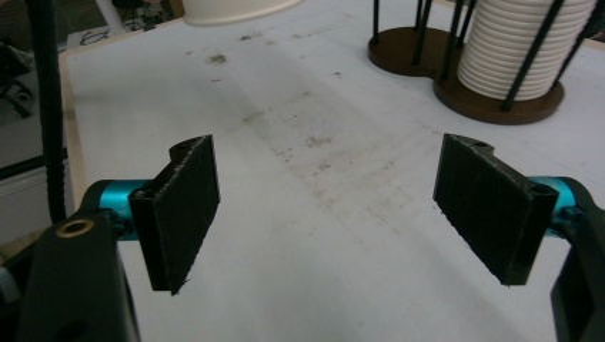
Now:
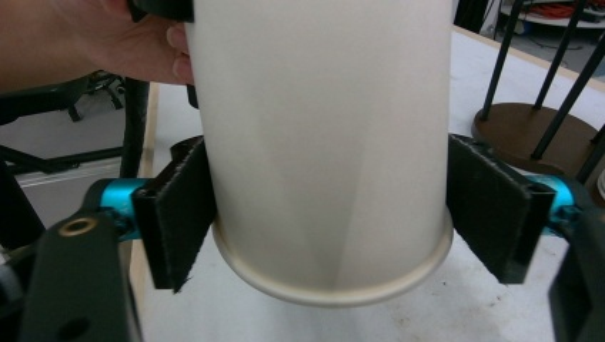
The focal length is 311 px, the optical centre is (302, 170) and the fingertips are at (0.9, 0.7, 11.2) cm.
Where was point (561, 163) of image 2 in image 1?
[433, 64]
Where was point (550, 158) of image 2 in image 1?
[426, 62]
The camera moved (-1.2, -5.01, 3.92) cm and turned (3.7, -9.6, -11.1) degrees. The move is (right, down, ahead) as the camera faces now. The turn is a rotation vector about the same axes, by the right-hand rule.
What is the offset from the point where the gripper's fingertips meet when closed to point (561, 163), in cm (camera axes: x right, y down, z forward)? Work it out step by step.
Same point in image 1: (433, 64)
Lens distortion: small
With the camera's turn undone = (433, 64) rotated by (-3.7, 9.6, 11.1) degrees = (514, 111)
Disparity in y = 111 − 163 = -52 px
Pixels from centre = 111 − 170 = -59 px
Depth = (focal length × move down − pixels from centre × move ahead) ÷ disparity = (311 × (-5.01) − (-59) × 3.92) ÷ (-52) = (-1558.11 − (-231.28)) ÷ (-52) = -1326.83 ÷ (-52) = 25.5 cm
Right of the camera ≈ 21.5 cm
Down from the camera ≈ -0.6 cm
Offset = (right, down, depth) − fingertips = (21.5, -0.6, 25.5) − (0.9, 0.7, 11.2) = (20.6, -1.3, 14.3) cm
Would closing now pinch that exact spot? no
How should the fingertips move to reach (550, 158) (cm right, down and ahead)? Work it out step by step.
Same point in image 1: (426, 62)
Lens distortion: small
With the camera's turn undone = (426, 62) rotated by (-3.7, 9.6, 11.1) degrees = (507, 108)
Disparity in y = 108 − 158 = -50 px
Pixels from centre = 108 − 170 = -62 px
Depth = (focal length × move down − pixels from centre × move ahead) ÷ disparity = (311 × (-5.01) − (-62) × 3.92) ÷ (-50) = (-1558.11 − (-243.04)) ÷ (-50) = -1315.07 ÷ (-50) = 26.3 cm
Right of the camera ≈ 21.2 cm
Down from the camera ≈ -1.0 cm
Offset = (right, down, depth) − fingertips = (21.2, -1.0, 26.3) − (0.9, 0.7, 11.2) = (20.3, -1.7, 15.1) cm
Would closing now pinch that exact spot? no
